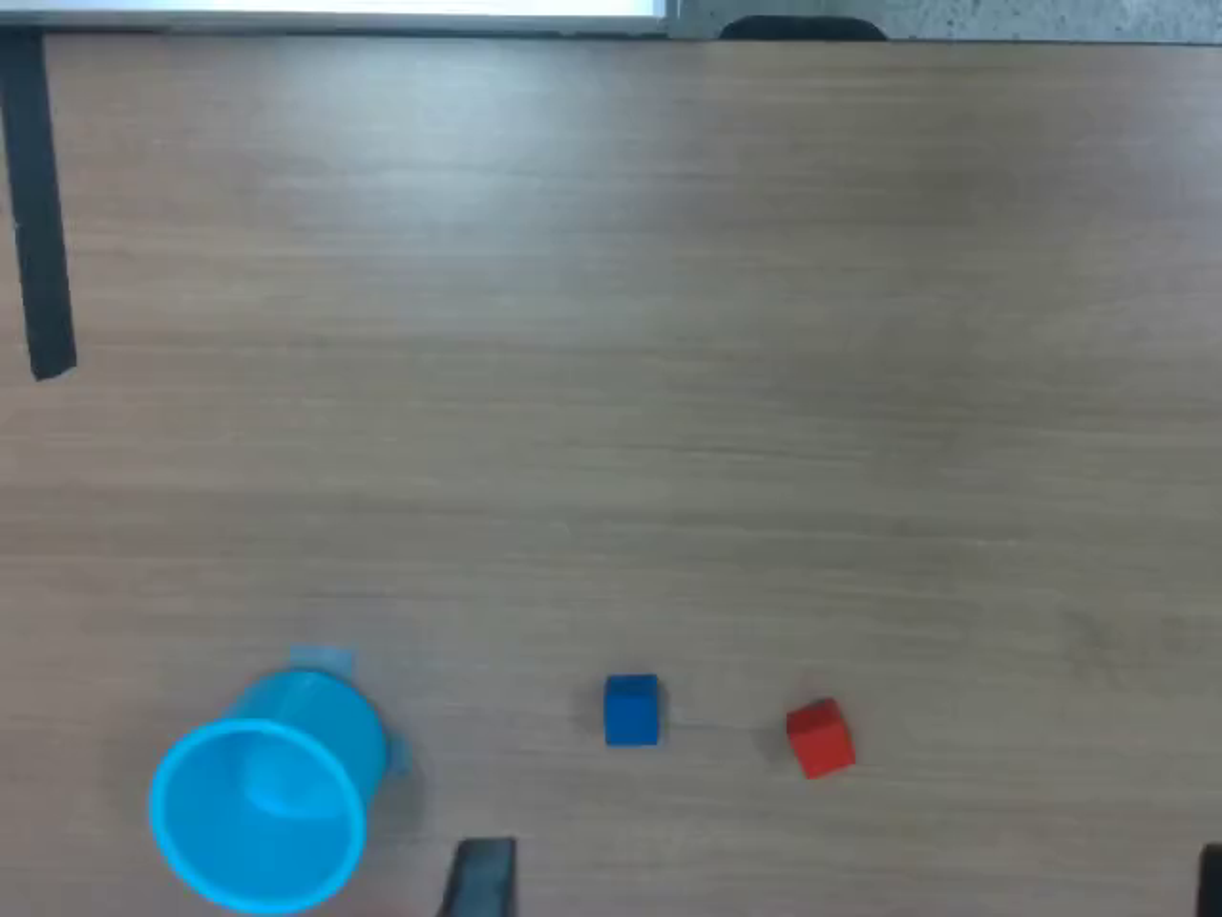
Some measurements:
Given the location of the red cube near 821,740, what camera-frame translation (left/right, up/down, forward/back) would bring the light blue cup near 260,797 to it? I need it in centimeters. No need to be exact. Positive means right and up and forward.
[+28, +4, -5]

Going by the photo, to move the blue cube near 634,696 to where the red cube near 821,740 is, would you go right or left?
right

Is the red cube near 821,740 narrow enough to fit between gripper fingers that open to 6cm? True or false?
True.

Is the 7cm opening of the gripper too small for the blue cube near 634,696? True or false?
False.

